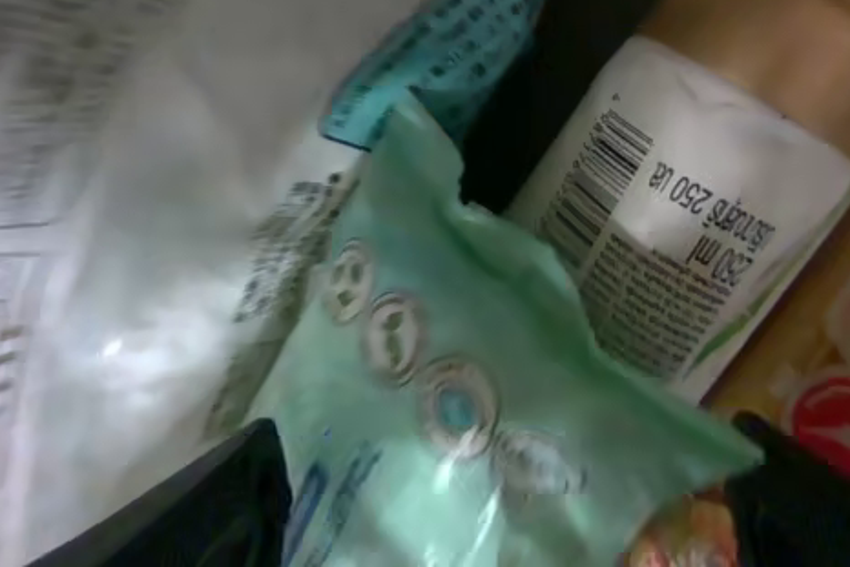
Is the gripper going to be short of the white-labelled bottle at pixel x=697, y=210 even after moving 3 centimetres in the direction it points?
A: Yes B: No
B

Looking at the gripper, is the white-labelled bottle at pixel x=697, y=210 off to its left or its right?
A: left B: right
B

What is the lateral distance, with direction, from the gripper tips to the mint-green packet at pixel x=473, y=394?
0.5 centimetres left.

Up-down offset from the TCP line to the mint-green packet at pixel x=473, y=394, per the wrist camera?
1.2 centimetres up.

